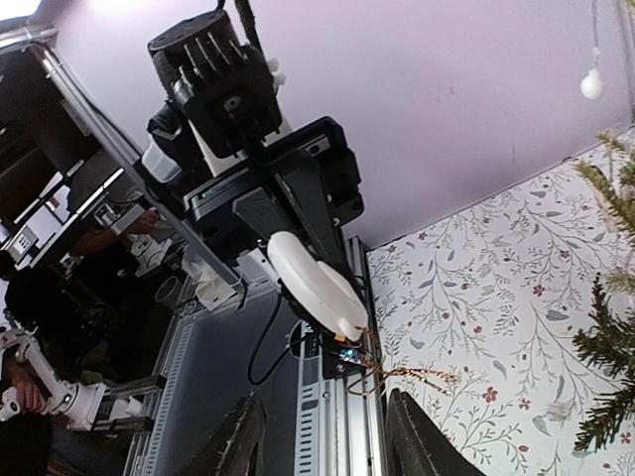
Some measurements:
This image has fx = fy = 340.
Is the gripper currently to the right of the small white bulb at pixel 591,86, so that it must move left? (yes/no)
no
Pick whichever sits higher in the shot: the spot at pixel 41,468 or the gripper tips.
the gripper tips
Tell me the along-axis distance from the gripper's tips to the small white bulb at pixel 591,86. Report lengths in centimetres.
10.1 cm
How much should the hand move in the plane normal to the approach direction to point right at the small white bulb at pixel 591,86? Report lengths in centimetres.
right 15.9 cm / up 10.7 cm
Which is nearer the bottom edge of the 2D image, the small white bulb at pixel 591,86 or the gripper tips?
the gripper tips
